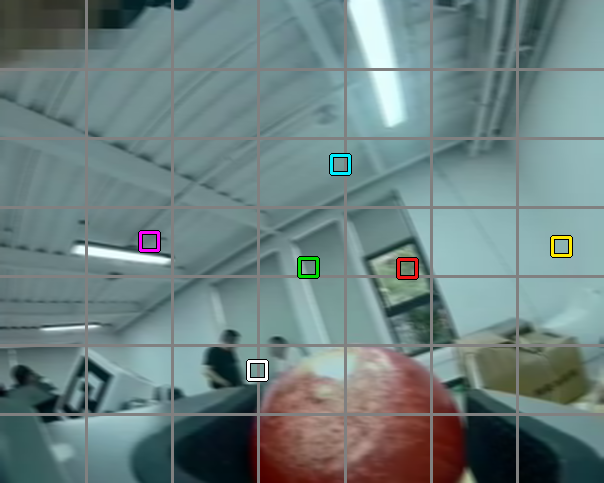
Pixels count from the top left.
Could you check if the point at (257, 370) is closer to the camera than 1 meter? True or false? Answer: False
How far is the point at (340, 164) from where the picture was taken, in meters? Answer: 2.87
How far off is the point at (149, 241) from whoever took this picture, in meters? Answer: 3.21
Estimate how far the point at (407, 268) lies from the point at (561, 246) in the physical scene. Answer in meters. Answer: 1.89
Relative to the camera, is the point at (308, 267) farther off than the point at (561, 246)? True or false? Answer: True
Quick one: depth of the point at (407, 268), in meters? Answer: 2.86
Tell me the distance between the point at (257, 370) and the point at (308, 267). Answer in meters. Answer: 1.82
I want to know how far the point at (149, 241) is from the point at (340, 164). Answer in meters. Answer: 2.72
